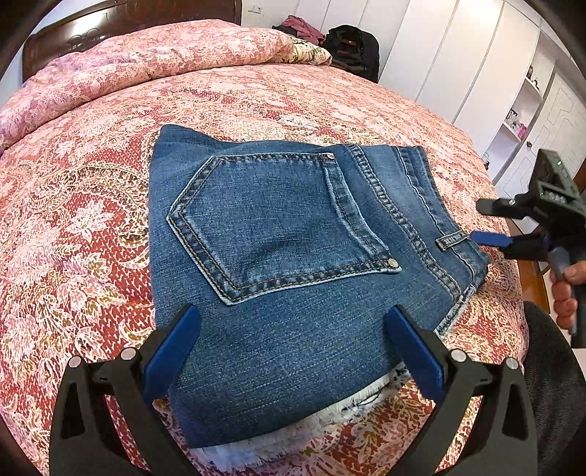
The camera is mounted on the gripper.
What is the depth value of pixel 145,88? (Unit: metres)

0.354 m

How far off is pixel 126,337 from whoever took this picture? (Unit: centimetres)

9.2 cm

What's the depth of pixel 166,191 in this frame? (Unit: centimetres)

12.6 cm

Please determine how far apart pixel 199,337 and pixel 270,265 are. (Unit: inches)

2.1 in

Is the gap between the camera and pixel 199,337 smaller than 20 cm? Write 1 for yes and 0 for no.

1

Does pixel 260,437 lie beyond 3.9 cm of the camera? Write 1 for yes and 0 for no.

1

